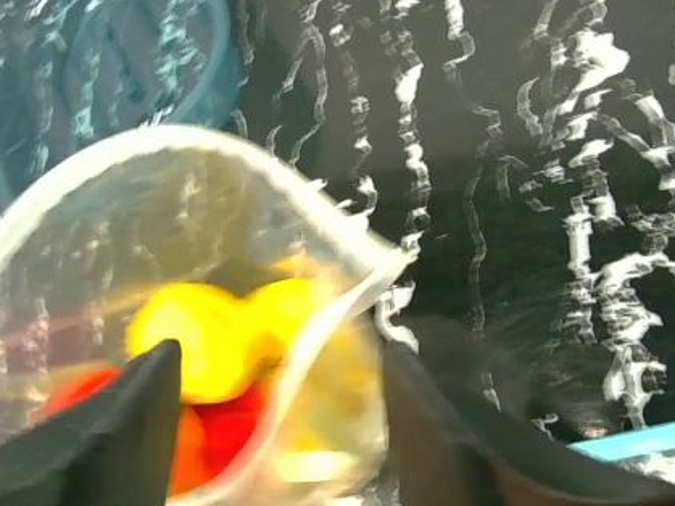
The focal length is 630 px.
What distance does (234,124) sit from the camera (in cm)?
51.9

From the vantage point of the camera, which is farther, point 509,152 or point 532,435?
point 509,152

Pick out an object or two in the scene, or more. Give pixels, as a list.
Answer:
- bag (89, 284)
- food (218, 335)

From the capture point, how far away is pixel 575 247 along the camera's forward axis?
0.39 metres

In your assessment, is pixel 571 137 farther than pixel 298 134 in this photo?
No

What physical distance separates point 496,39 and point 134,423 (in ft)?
1.36

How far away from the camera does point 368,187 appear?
1.495ft

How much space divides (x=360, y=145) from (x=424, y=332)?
14.7cm

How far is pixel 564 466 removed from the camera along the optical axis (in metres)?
0.08

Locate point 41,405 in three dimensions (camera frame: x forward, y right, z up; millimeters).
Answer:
(234, -115, -59)

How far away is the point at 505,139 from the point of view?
426 mm

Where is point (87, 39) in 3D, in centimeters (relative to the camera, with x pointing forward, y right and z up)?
(62.2, -25.2, 21.5)

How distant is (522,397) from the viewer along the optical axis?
0.38m

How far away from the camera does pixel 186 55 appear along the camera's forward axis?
0.56m

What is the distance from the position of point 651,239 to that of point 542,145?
0.289ft

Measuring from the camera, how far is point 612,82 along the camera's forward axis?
41.0 cm

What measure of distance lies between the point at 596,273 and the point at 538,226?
0.146ft
